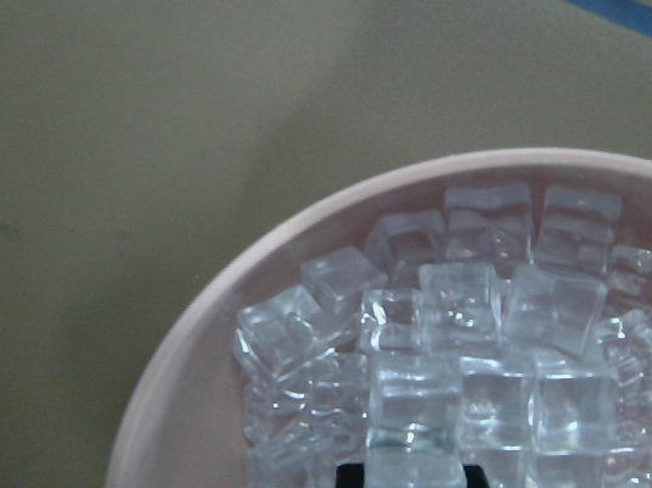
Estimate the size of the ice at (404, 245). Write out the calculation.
Real size ≈ 2.3 cm
Edge pixels: (404, 214), (404, 286)
Size in the image = 286 − 214 = 72 px
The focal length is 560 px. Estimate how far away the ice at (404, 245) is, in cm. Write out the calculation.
Distance from the camera = focal length × real size / size in the image = 560 × 2.3 / 72 = 17.9 cm
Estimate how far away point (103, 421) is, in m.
0.235
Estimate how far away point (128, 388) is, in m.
0.233
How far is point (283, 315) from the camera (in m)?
0.174
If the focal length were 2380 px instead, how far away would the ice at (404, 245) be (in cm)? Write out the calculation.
Distance from the camera = focal length × real size / size in the image = 2380 × 2.3 / 72 = 76.0 cm
